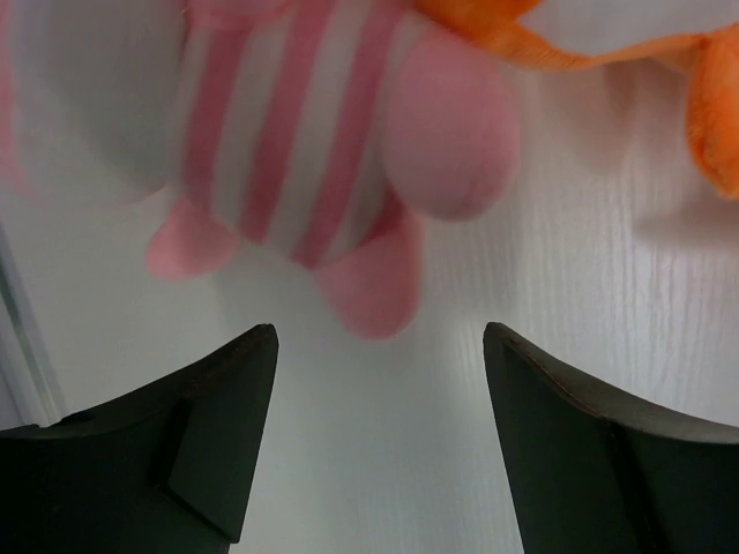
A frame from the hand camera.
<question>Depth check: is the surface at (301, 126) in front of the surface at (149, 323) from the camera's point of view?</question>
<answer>Yes.</answer>
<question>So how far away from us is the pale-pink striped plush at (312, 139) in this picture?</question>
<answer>11.8 centimetres.</answer>
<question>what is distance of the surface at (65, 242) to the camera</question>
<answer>19.9 centimetres.</answer>
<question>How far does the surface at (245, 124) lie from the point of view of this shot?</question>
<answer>11.8 centimetres.</answer>
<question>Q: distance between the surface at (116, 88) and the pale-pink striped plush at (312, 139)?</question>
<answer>5.0 centimetres.</answer>
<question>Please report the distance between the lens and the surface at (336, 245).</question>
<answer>13.9 centimetres.</answer>
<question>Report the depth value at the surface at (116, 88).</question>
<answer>11.1 centimetres.</answer>
